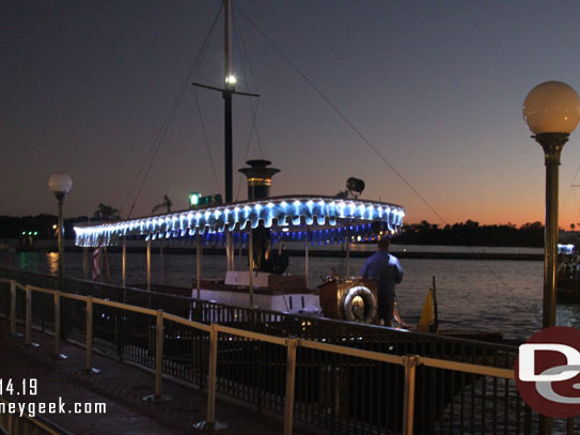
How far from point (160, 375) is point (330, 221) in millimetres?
6164

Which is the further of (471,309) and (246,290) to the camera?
(471,309)

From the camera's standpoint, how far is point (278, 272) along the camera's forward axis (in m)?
15.3

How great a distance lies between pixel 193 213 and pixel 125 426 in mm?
6957

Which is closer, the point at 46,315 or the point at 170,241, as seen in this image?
the point at 46,315

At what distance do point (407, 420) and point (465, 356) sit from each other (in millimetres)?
1133

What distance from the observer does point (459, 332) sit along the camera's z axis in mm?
12975

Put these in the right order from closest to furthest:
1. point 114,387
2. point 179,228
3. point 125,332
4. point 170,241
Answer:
point 114,387 → point 125,332 → point 179,228 → point 170,241

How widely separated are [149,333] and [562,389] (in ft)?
25.3

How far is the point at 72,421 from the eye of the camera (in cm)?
730

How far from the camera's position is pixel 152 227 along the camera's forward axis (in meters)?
15.2

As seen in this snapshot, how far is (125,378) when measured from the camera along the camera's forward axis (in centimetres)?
948

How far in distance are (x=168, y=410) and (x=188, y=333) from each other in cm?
173

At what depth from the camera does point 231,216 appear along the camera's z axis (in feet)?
40.7

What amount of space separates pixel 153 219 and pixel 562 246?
220 ft

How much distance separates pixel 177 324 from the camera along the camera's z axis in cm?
930

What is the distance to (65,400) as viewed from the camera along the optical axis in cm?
819

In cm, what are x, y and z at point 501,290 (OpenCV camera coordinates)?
(2434, 836, 7137)

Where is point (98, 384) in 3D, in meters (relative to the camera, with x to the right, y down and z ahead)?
(-2.80, 2.44, 9.09)

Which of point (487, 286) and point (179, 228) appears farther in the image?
point (487, 286)

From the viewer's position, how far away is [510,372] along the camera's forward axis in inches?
169

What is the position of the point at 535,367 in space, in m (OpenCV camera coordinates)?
(1.62, 0.98, 4.08)

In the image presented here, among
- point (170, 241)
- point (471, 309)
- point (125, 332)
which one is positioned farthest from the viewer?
point (471, 309)
